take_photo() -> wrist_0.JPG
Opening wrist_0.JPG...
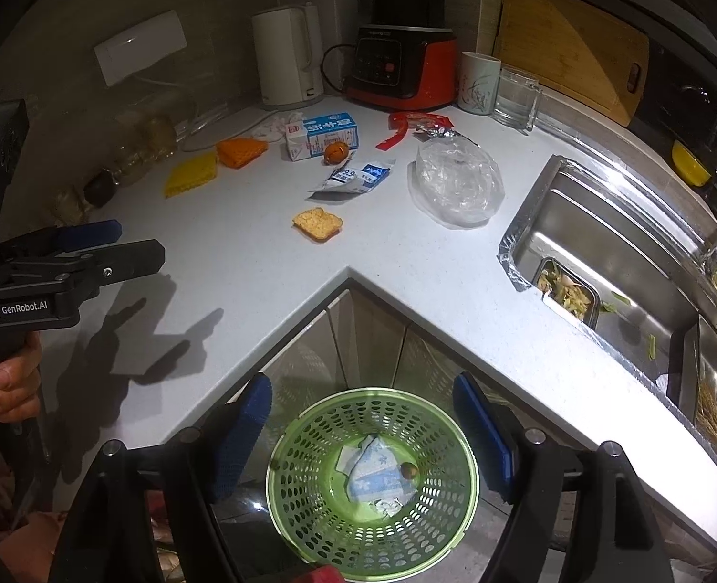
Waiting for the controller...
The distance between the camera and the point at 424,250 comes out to 29.4 centimetres.
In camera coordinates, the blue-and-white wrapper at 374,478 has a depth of 49.7 centimetres.
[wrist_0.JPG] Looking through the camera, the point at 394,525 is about 41.8 centimetres away.
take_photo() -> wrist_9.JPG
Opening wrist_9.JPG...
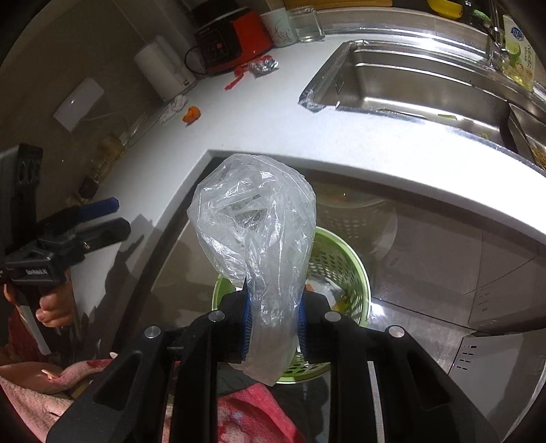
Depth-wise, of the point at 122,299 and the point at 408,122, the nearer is the point at 408,122.
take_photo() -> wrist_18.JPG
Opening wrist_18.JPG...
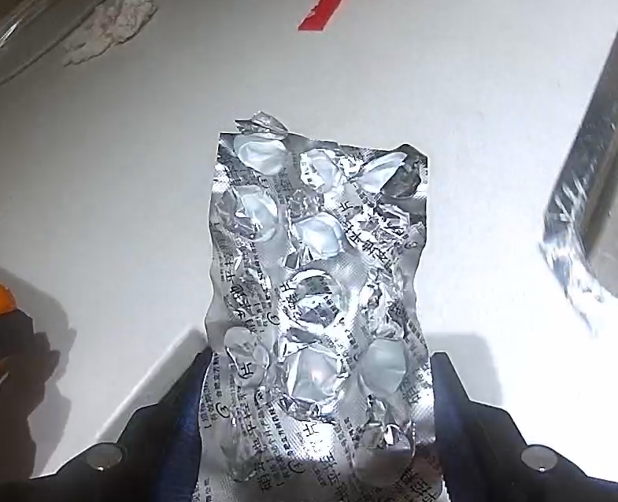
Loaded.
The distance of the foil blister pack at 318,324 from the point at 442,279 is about 9.5 centimetres.
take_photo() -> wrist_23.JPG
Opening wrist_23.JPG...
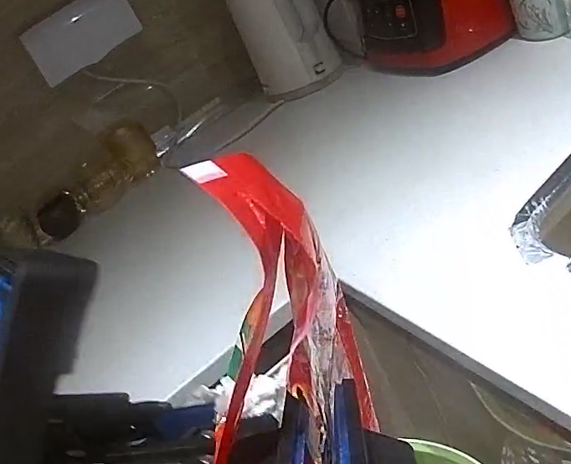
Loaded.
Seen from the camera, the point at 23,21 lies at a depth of 74.1 centimetres.
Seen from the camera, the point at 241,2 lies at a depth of 78.0 centimetres.
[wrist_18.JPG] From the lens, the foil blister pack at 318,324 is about 12.0 centimetres away.
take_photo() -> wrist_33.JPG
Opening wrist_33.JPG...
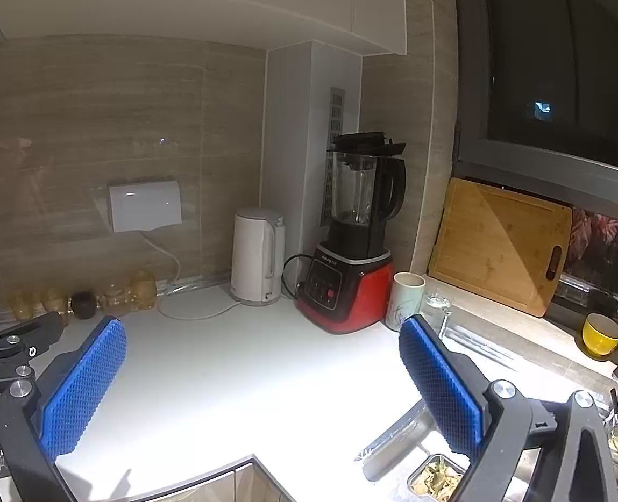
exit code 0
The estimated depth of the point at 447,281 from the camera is 92.3 centimetres.
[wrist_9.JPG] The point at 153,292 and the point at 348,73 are 61.8 centimetres apart.
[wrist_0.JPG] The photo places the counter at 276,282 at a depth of 27.8 centimetres.
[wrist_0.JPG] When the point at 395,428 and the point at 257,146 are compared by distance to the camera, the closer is the point at 257,146.
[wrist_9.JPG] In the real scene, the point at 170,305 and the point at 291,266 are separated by 31.3 centimetres, point to point.
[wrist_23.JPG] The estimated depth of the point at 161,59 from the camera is 88.5 centimetres.
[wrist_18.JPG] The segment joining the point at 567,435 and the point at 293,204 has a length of 12.8 centimetres.
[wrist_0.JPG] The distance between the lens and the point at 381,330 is 35.6 centimetres.
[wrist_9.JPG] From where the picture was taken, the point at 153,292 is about 28.4 centimetres away.
